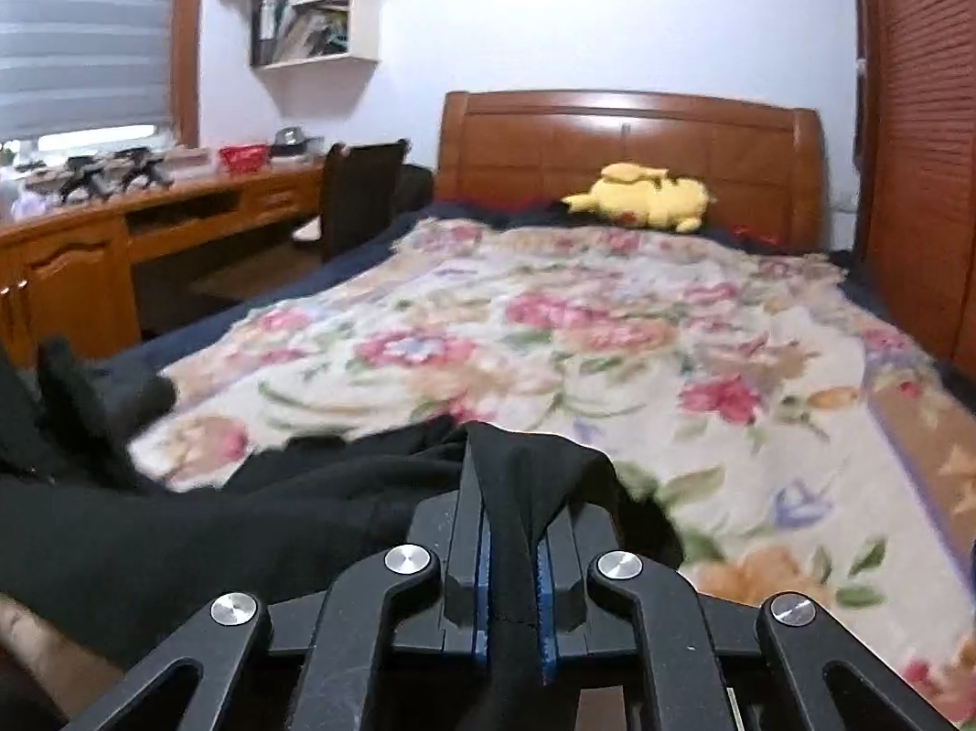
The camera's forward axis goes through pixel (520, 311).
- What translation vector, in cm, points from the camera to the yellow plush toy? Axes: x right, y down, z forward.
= 41.8, -36.5, 183.1
